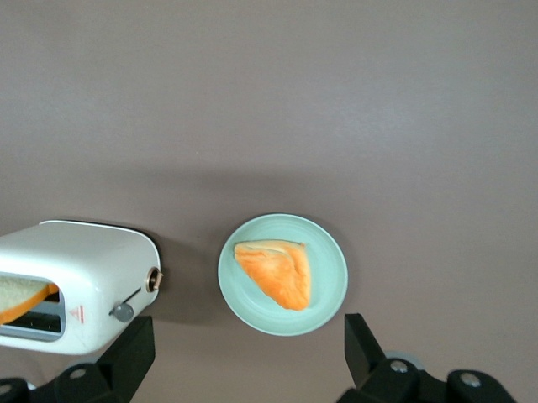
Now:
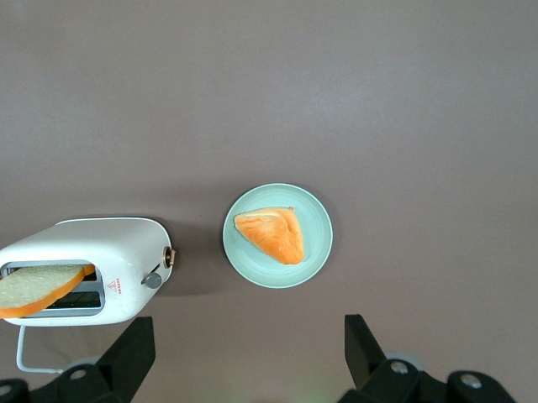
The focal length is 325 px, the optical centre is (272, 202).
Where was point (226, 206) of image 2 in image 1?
[227, 231]
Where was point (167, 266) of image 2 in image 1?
[151, 290]
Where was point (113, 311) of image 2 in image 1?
[72, 342]
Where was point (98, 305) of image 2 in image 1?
[58, 330]
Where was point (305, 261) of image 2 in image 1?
[311, 308]
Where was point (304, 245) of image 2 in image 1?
[312, 290]
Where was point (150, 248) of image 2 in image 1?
[129, 271]
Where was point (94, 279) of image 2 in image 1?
[57, 300]
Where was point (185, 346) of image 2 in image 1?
[163, 377]
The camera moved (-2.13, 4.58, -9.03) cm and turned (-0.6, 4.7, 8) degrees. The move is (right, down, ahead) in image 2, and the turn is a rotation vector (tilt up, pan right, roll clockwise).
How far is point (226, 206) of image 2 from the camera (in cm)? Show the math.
In image 1: (227, 231)
Lens distortion: small
Without the rotation = (227, 231) rotated by (0.6, -4.7, -8) degrees = (204, 236)
Shift in y = 236 - 206 = 30 px
Pixels from centre = 236 - 202 = 34 px
Depth = (focal length × move down - pixels from centre × move ahead) / shift = (325 × 4.58 - 34 × (-9.03)) / 30 = (1488.5 - (-307.02)) / 30 = 1795.52 / 30 = 59.9 cm
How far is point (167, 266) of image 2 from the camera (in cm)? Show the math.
In image 1: (151, 290)
Lens distortion: small
Without the rotation = (151, 290) rotated by (0.6, -4.7, -8) degrees = (134, 308)
Shift in y = 308 - 266 = 42 px
Pixels from centre = 308 - 202 = 106 px
Depth = (focal length × move down - pixels from centre × move ahead) / shift = (325 × 4.58 - 106 × (-9.03)) / 42 = (1488.5 - (-957.18)) / 42 = 2445.68 / 42 = 58.2 cm
